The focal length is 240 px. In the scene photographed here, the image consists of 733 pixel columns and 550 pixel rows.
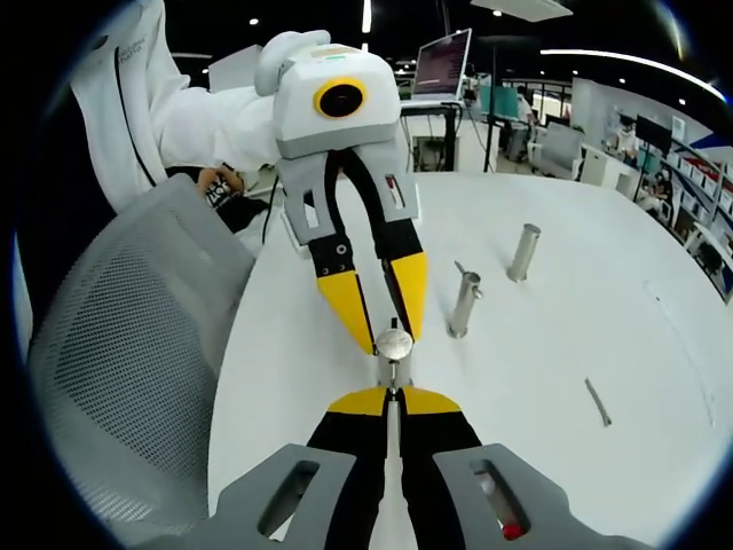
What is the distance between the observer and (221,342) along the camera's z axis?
22.2 cm

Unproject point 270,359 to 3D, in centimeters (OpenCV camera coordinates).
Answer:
(-9.5, 6.8, 19.0)

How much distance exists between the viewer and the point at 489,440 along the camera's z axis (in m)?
0.130

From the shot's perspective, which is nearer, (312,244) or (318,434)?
(318,434)

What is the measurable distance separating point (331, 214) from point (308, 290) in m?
0.136

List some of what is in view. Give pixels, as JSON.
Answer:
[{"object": "mesh chair", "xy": [126, 378]}]

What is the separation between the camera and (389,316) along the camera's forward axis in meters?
0.221

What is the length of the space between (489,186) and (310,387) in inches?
19.84

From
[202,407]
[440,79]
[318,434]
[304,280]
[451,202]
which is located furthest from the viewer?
[440,79]

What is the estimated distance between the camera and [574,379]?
0.490ft

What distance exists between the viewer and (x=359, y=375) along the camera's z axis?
0.585ft

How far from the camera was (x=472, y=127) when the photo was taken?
160.2 cm

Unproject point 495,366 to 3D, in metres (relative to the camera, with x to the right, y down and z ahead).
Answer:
(0.093, 0.068, 0.174)

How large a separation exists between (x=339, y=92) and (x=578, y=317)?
28.9 cm

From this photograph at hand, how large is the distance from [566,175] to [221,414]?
295.6 cm

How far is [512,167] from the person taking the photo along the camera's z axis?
2.548 m

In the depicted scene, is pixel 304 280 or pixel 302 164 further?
pixel 304 280

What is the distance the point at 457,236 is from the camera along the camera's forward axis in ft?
1.038
